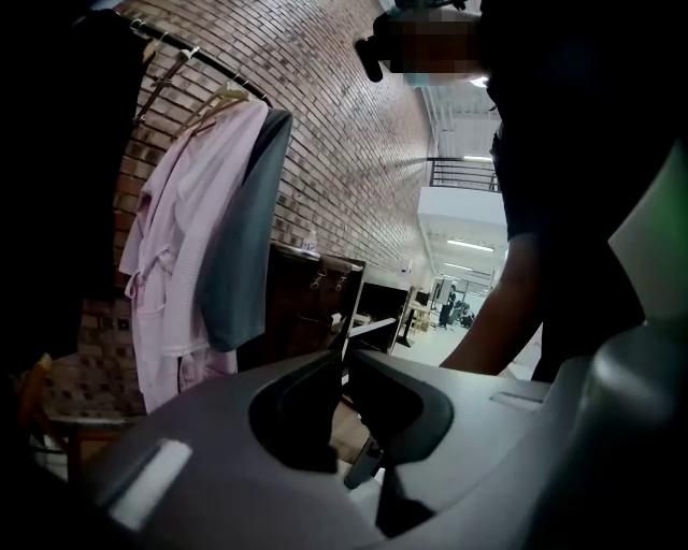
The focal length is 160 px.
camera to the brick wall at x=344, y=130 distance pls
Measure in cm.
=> 93.8 centimetres
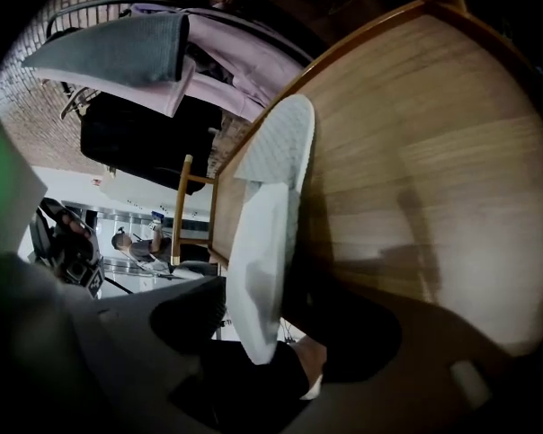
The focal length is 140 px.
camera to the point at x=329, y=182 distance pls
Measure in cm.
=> 10.7 centimetres
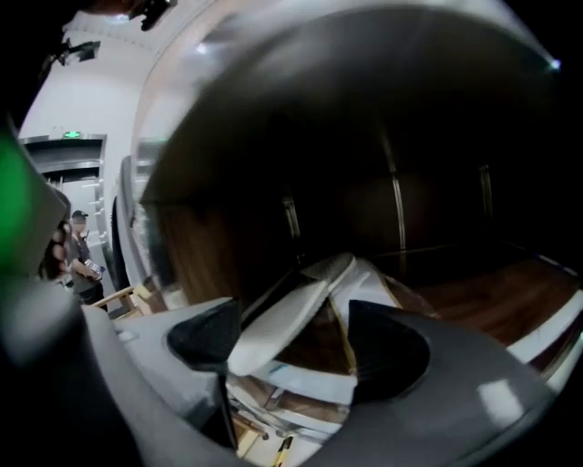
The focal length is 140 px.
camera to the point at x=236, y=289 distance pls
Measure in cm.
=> 25.5 centimetres
